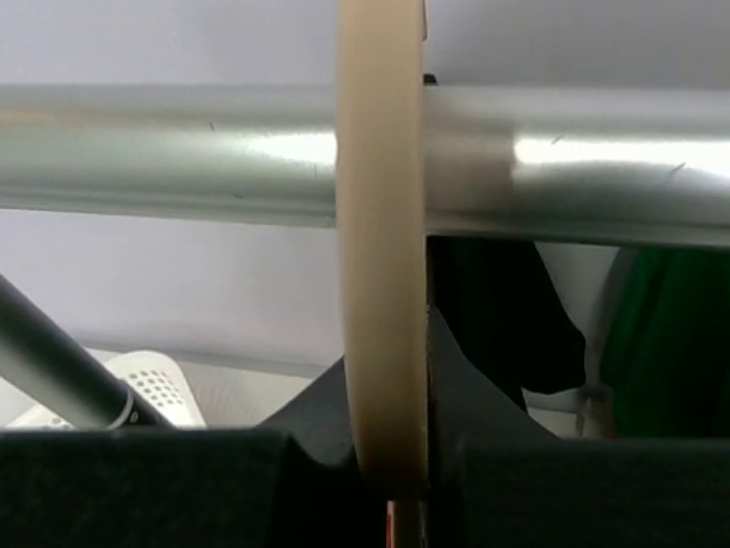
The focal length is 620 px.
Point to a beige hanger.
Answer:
(380, 170)

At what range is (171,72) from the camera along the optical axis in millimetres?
355

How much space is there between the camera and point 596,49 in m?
0.271

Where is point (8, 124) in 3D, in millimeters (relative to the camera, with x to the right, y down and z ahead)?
(-51, -22, 92)

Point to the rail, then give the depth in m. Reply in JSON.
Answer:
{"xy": [664, 170], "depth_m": 0.067}

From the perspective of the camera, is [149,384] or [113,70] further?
[149,384]

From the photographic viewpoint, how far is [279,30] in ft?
1.019

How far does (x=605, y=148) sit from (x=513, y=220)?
14mm

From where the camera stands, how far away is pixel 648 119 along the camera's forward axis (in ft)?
0.224

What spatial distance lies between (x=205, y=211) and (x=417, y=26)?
4.4 centimetres

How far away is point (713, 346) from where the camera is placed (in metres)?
0.292

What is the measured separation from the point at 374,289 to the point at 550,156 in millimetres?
27

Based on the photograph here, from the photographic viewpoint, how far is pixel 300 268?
50.4 centimetres

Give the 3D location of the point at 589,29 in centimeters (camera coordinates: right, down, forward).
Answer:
(10.0, -10.9, 26.3)

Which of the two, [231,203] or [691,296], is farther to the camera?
[691,296]

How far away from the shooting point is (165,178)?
0.086 m

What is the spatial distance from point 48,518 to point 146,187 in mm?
61

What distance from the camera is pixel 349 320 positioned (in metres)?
0.063

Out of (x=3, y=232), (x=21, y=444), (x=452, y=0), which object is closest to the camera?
(x=21, y=444)
